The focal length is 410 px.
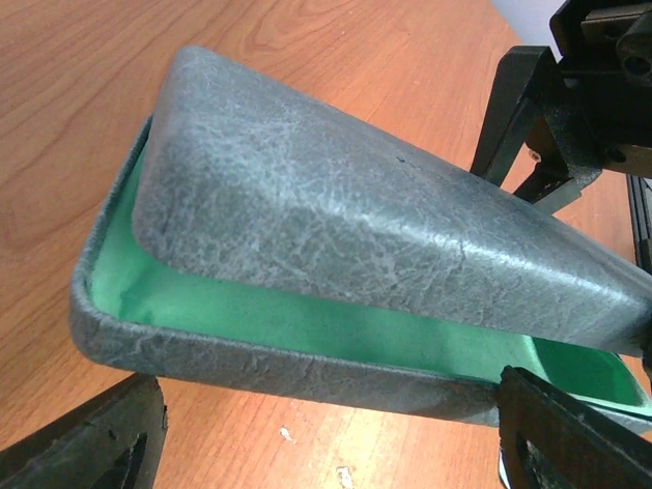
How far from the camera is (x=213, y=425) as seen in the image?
6.50 inches

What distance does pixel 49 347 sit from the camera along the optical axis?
14.2 centimetres

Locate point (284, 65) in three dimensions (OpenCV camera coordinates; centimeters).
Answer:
(-2.9, -12.3, 27.9)

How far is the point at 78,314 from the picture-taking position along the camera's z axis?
0.064 m

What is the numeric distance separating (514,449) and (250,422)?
0.121 metres

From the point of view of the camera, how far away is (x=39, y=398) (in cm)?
13.6

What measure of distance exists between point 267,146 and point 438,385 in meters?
0.064

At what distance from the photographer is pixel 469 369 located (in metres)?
0.114

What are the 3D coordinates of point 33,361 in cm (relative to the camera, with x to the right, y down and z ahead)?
(-10.2, 4.1, 13.9)

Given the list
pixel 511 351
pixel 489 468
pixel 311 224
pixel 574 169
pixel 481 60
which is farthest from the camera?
pixel 481 60

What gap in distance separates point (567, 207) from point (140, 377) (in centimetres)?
52.5

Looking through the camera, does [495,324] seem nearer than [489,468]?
Yes

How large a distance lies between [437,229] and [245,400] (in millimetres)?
139

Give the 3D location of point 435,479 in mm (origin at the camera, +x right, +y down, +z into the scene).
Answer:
(61, 129, 221)

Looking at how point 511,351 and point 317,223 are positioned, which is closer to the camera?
point 317,223

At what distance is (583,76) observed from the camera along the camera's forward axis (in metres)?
0.150

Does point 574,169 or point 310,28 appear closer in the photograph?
point 574,169

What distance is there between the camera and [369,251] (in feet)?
0.216

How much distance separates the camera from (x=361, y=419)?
208mm

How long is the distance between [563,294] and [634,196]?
0.755m

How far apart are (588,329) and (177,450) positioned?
146mm

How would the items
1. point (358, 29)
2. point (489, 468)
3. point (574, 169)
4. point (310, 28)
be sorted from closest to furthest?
point (574, 169) → point (489, 468) → point (310, 28) → point (358, 29)

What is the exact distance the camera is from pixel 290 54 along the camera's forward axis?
0.287 m
